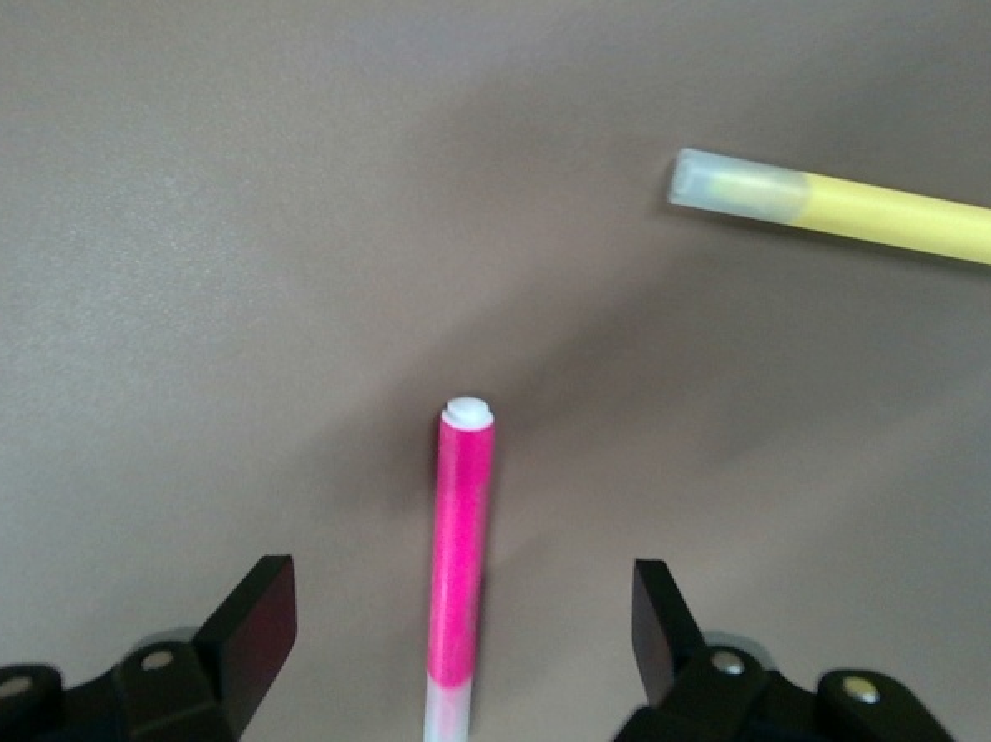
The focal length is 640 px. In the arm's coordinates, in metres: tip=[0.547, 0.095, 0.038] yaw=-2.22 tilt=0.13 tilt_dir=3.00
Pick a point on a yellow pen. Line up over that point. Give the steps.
Yellow pen: pixel (719, 185)
Where the gripper would land: (468, 515)
Error right in the picture ≈ 0.072 m
Error up in the picture ≈ 0.097 m
Picture right, in the arm's axes = (cos(yaw), sin(yaw)) = (cos(-2.22), sin(-2.22)) = (-0.605, -0.797)
Picture up, in the arm's axes = (-sin(yaw), cos(yaw)) = (0.797, -0.605)
Move = error right · picture right + error up · picture up = 0.072 · (-0.605, -0.797) + 0.097 · (0.797, -0.605) = (0.034, -0.116) m
New position = tip + move = (0.547, 0.095) + (0.034, -0.116) = (0.581, -0.021) m
Length of the move = √(0.034² + (-0.116)²) = 0.121 m
Lined up before moving (within 0.02 m)? 0.121 ≥ 0.02, so no
